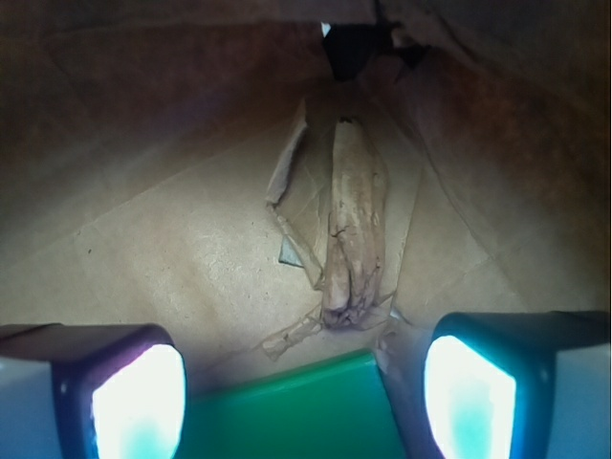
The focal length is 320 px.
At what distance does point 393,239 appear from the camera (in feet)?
0.329

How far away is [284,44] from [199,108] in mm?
37

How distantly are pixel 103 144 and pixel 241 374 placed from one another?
8.8cm

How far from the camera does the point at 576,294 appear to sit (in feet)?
0.303

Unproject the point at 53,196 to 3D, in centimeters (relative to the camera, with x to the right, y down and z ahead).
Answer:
(-8.2, -1.3, 10.4)

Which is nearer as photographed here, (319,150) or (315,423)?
(315,423)

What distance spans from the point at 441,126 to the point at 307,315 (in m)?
0.075

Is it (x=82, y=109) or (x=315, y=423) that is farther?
(x=82, y=109)

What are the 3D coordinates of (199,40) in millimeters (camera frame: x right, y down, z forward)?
(-29, -62, 98)

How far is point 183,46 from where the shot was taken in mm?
98

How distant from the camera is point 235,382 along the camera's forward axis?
91 millimetres

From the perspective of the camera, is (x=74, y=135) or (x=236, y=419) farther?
(x=74, y=135)

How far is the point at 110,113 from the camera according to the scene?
0.338 feet

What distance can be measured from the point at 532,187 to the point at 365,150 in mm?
57

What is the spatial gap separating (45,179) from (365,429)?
0.417 ft

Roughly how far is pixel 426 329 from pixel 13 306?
0.134 meters

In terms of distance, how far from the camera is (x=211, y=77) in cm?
10.7

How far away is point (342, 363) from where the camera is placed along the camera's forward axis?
0.272ft

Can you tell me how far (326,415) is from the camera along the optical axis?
0.079 metres

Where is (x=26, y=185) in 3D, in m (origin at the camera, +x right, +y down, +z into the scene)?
(-0.092, -0.017, 0.102)

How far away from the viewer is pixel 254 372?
0.299 feet
